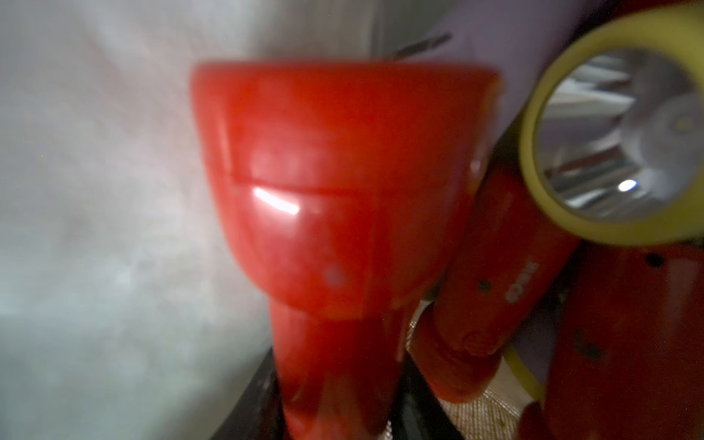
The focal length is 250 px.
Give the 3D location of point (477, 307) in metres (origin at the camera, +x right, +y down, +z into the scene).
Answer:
(0.061, 0.038, 0.110)

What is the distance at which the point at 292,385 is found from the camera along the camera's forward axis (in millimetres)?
63

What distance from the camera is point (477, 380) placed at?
12.9 cm

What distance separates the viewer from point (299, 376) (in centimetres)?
6.1

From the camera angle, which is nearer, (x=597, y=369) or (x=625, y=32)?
(x=625, y=32)

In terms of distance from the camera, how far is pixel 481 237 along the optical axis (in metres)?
0.099

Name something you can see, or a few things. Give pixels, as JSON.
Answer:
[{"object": "red flashlight", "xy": [343, 190]}, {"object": "yellow-ringed lilac flashlight", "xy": [609, 232]}]

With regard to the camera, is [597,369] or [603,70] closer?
[603,70]

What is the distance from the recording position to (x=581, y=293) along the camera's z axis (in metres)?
0.088

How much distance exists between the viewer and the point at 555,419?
0.307 ft

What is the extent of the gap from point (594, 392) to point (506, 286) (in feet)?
0.123

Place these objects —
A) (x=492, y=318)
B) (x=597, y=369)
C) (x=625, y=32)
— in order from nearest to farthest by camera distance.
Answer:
(x=625, y=32)
(x=597, y=369)
(x=492, y=318)

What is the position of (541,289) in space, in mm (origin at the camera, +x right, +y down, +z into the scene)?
(82, 28, 101)

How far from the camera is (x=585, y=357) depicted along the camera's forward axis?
0.085m

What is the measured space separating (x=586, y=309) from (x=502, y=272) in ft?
0.086

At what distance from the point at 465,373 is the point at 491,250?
7.1 centimetres

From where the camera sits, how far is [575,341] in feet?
0.290
